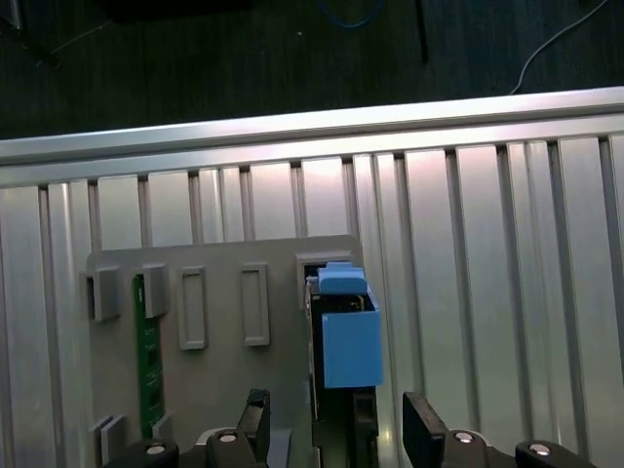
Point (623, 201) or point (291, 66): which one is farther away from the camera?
point (291, 66)

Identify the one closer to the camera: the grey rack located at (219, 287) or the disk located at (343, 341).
the disk

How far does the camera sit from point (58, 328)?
29.3 centimeters

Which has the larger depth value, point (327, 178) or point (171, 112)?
point (171, 112)

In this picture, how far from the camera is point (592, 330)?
29.0 centimeters

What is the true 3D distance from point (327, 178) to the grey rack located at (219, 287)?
11.5 centimeters

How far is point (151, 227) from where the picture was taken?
29.5 centimeters

